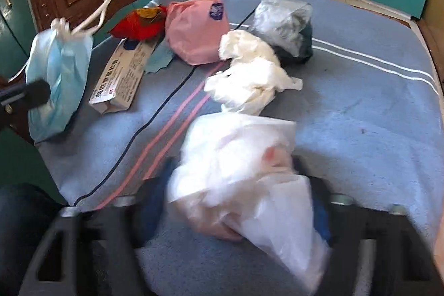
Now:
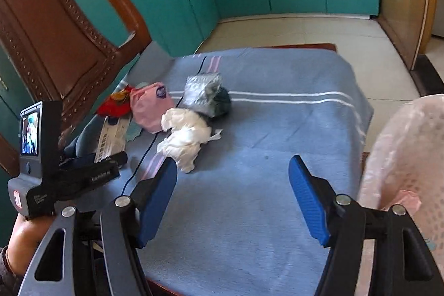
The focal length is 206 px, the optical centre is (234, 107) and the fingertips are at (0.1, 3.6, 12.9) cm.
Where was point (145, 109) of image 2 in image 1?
[189, 27]
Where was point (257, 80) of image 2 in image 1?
[336, 31]
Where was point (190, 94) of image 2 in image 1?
[266, 19]
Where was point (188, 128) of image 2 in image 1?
[266, 62]
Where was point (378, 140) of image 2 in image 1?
out of view
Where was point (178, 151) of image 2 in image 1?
[245, 94]
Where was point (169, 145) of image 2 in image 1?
[230, 82]
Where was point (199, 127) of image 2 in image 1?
[277, 66]
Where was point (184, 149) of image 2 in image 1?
[253, 93]
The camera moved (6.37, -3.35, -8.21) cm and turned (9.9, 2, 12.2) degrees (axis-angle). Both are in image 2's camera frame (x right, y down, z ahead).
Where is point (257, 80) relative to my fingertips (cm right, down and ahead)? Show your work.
In image 1: (336, 31)
Lens distortion: too large to triangulate
Depth by eye ≈ 31.4 cm
Right of the camera ≈ 3.4 cm
Down from the camera ≈ -4.3 cm
From the fingertips = (right, down, depth) - fingertips = (3.4, -4.3, 31.4) - (0.1, 3.6, 12.9) = (3.3, -7.9, 18.5) cm
Between the fingers? no
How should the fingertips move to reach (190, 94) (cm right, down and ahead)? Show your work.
In image 1: (266, 19)
Lens distortion: small
Without the rotation = (266, 19) rotated by (-9.9, -2, -12.2) degrees = (243, 55)
Parallax in x = 243 - 190 = 53 px
Pixels from centre = 243 - 234 = 9 px
Depth = (focal length * move right - pixels from centre * move ahead) / parallax = (206 * 6.37 - 9 * (-8.21)) / 53 = (1312.22 - (-73.89)) / 53 = 1386.11 / 53 = 26.2 cm
Right of the camera ≈ -5.7 cm
Down from the camera ≈ -1.7 cm
From the fingertips = (right, down, depth) - fingertips = (-5.7, -1.7, 26.2) - (0.1, 3.6, 12.9) = (-5.8, -5.3, 13.3) cm
Between the fingers? no
